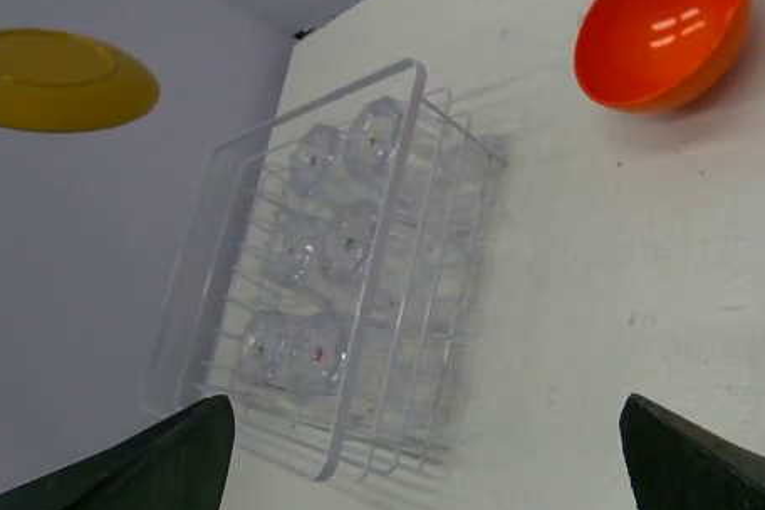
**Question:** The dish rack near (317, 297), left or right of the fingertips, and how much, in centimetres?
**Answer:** 8.5 centimetres left.

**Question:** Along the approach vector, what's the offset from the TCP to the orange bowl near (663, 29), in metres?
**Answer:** 0.318 metres.

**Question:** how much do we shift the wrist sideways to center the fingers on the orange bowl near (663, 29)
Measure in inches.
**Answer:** 5.9 inches right.

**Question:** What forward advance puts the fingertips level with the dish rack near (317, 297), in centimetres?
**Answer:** 24.3 centimetres.

